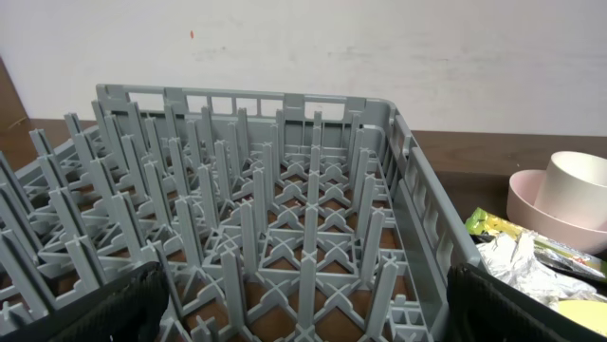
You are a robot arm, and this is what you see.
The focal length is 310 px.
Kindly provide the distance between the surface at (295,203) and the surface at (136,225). Straight-line distance, the surface at (295,203) to the surface at (136,225): 178mm.
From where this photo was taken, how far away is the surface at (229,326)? The z-distance from the camera to the surface at (229,326) is 235mm.
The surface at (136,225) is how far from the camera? Along the camera's viewing axis, the surface at (136,225) is 268mm out.
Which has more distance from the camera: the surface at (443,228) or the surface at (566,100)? Seen from the camera, of the surface at (566,100) and the surface at (443,228) the further one is the surface at (566,100).
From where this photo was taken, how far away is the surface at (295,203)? The estimated depth of the surface at (295,203) from the camera is 383mm.
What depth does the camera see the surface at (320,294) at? The distance from the camera to the surface at (320,294) is 271mm.
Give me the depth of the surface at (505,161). The range from the camera to the surface at (505,161) is 509mm.
